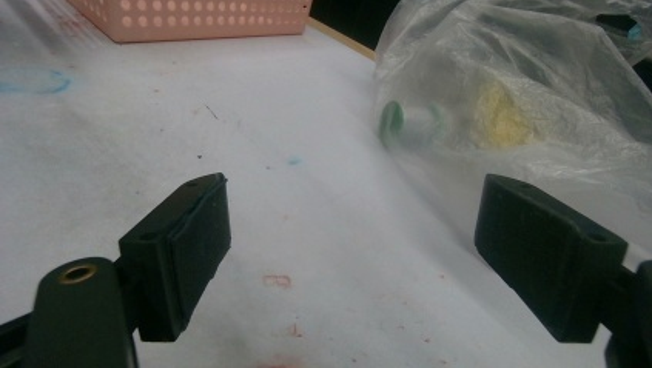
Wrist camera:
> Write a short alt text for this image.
Robot gripper above a stained white tabletop
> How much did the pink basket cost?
The photo doesn't show the basket's price, so I can't tell.
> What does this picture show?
Two dark gripper fingers reach over a stained white surface, with a clear plastic bag holding a few items on the right and part of a pink perforated basket at the top.
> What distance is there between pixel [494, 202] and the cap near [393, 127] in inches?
8.2
